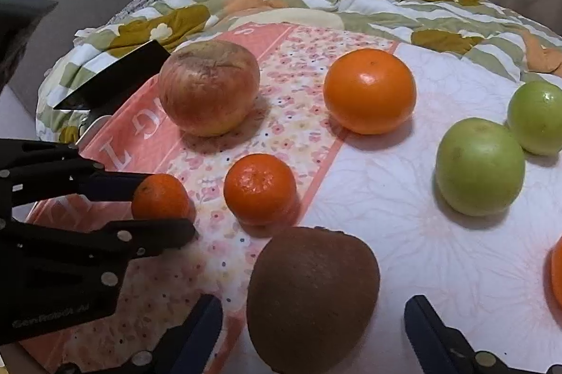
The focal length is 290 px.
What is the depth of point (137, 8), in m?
0.76
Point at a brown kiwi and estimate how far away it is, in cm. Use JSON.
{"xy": [314, 281], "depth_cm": 10.0}
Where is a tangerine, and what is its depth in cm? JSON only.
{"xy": [369, 87], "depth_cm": 14.4}
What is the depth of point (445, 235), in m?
0.14
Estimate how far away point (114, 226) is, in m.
0.11
